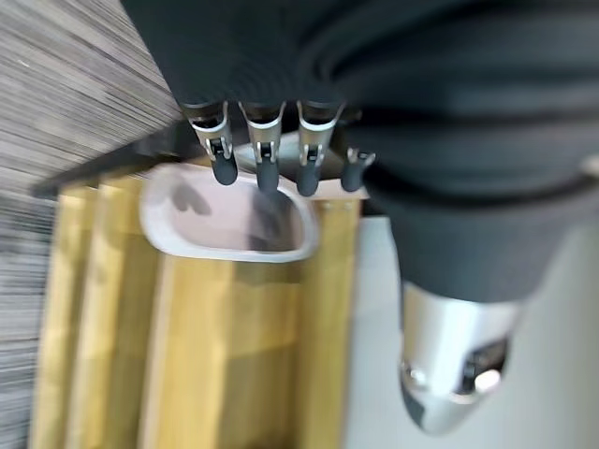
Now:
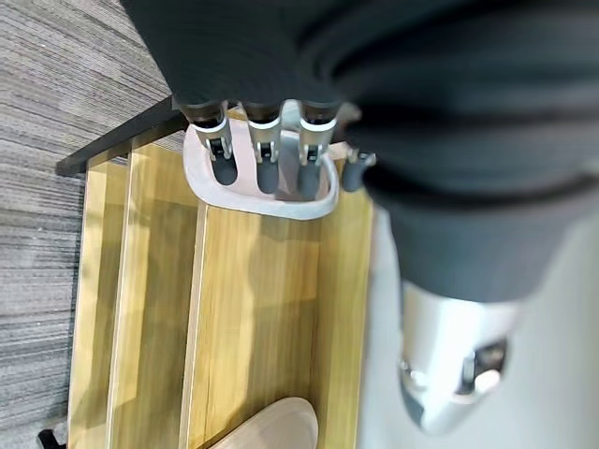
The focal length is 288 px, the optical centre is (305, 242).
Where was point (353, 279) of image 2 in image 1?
[334, 324]
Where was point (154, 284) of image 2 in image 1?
[122, 323]
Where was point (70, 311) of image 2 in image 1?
[37, 339]
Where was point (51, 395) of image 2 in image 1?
[16, 429]
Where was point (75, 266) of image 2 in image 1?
[44, 292]
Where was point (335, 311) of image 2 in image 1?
[315, 357]
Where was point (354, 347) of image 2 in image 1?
[333, 399]
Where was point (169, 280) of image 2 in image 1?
[139, 318]
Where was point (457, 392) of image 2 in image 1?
on the gripper
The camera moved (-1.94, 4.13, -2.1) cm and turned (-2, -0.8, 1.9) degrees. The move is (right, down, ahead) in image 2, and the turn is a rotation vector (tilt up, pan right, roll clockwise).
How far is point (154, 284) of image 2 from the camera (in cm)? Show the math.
In image 1: (122, 323)
Lens distortion: small
Without the rotation = (122, 323) rotated by (2, 0.8, -1.9) degrees = (132, 317)
Shift in y = 317 - 284 = 33 px
Pixels from centre = 317 - 242 = 75 px
Depth = (focal length * move down - pixels from centre * move ahead) / shift = (288 * 4.13 - 75 * (-2.1)) / 33 = (1189.44 - (-157.5)) / 33 = 1346.94 / 33 = 40.8 cm
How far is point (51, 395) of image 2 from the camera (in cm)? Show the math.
In image 1: (16, 429)
Lens distortion: too large to triangulate
Depth ≈ 51.4 cm
